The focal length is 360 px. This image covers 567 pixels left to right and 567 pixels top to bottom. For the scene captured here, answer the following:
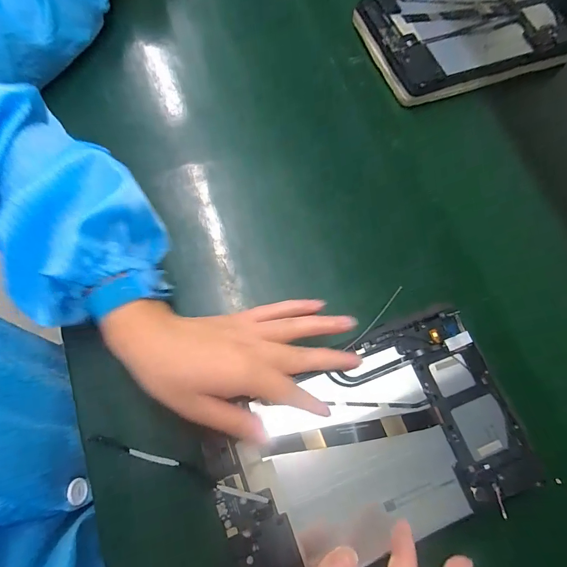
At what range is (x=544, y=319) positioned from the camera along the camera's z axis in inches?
18.30

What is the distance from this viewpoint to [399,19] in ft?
1.496

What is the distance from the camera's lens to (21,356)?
27.3 cm

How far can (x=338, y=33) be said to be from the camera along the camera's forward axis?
1.485ft

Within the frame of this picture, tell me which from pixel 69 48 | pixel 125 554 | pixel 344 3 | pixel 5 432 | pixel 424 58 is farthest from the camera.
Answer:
pixel 344 3

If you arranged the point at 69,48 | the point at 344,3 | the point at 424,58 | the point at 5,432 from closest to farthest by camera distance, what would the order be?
the point at 5,432 → the point at 69,48 → the point at 424,58 → the point at 344,3

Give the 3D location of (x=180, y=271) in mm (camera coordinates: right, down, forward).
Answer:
(-98, -10, 334)

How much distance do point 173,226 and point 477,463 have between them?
0.334 meters

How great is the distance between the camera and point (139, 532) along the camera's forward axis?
0.265 m

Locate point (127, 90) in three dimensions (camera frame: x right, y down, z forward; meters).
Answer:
(-0.181, -0.222, 0.419)

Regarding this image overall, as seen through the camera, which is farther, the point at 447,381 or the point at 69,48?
the point at 69,48

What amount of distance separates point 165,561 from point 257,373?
0.165 m

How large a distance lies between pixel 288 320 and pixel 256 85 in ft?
1.035

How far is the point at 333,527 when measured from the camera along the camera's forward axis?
0.257m

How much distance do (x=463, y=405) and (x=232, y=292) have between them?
21.9 centimetres

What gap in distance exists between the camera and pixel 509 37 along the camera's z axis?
1.501 feet

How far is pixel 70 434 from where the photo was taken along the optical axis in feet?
0.945

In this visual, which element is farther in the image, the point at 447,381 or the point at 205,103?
the point at 205,103

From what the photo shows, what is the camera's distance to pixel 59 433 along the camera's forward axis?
27.6cm

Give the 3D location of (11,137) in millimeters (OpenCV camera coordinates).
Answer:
(-194, -103, 253)

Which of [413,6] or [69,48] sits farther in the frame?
[413,6]

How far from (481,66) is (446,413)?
40.0 centimetres

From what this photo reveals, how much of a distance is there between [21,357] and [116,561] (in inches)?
6.77
